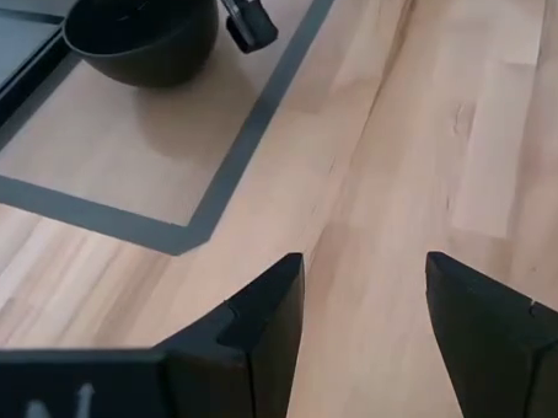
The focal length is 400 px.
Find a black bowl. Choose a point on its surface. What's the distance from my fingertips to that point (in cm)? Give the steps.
Where the fingertips would meet: at (368, 274), depth ≈ 11.0 cm
Black bowl: at (144, 21), depth ≈ 42.9 cm
Ahead = object depth − fingertip depth = 42.9 − 11.0 = 31.9 cm
Right of the fingertips ≈ -21.3 cm
Down from the fingertips ≈ -21.8 cm
Distance = √(ahead² + right² + down²) = √(31.9² + (-21.3)² + (-21.8)²) = 44.1 cm
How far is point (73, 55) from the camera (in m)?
0.48
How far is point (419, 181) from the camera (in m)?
0.33
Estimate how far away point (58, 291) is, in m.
0.32
